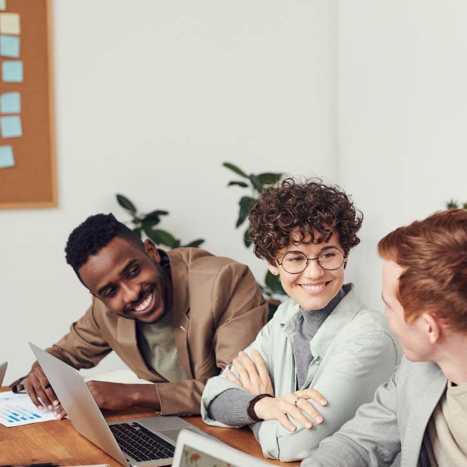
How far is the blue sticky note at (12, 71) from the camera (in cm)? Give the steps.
Edge pixels: (12, 60), (12, 82)
Real size ≈ 10.2 cm
Size in the image = 82 - 60 = 22 px
Focal length ≈ 800 px
Depth = focal length · real size / size in the image = 800 · 10.2 / 22 = 370.9 cm
